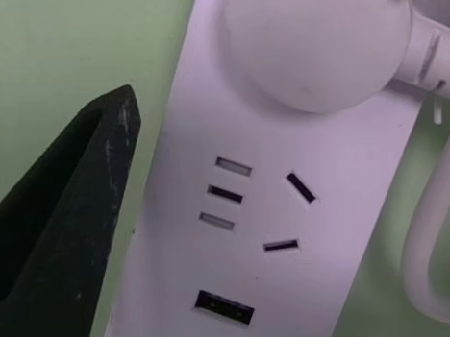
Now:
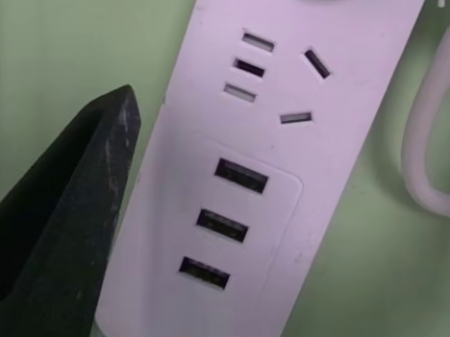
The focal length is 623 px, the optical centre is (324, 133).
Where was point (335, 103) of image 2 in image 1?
[323, 227]
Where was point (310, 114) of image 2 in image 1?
[296, 241]
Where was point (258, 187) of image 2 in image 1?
[243, 317]
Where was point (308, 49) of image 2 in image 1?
[290, 173]
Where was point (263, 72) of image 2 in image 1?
[242, 198]
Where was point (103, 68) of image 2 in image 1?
hidden
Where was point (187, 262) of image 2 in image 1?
out of view
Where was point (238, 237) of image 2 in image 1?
out of view
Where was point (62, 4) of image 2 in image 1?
[21, 106]
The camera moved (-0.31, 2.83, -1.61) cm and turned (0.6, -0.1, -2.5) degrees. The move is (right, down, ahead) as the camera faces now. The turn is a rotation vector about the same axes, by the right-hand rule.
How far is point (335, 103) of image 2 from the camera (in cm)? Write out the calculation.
Match in image 1: (323, 227)
Lens distortion: small
Without the rotation = (323, 227) rotated by (-0.6, 0.1, 2.5) degrees = (320, 234)
Shift in y = 234 - 103 = 131 px
Pixels from centre = 234 - 133 = 101 px
Depth = (focal length * move down - pixels from centre * move ahead) / shift = (623 * 2.83 - 101 * (-1.61)) / 131 = (1763.09 - (-162.61)) / 131 = 1925.7 / 131 = 14.7 cm
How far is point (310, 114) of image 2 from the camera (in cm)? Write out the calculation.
Match in image 1: (296, 241)
Lens distortion: small
Without the rotation = (296, 241) rotated by (-0.6, 0.1, 2.5) degrees = (292, 246)
Shift in y = 246 - 114 = 132 px
Pixels from centre = 246 - 133 = 113 px
Depth = (focal length * move down - pixels from centre * move ahead) / shift = (623 * 2.83 - 113 * (-1.61)) / 132 = (1763.09 - (-181.93)) / 132 = 1945.02 / 132 = 14.7 cm
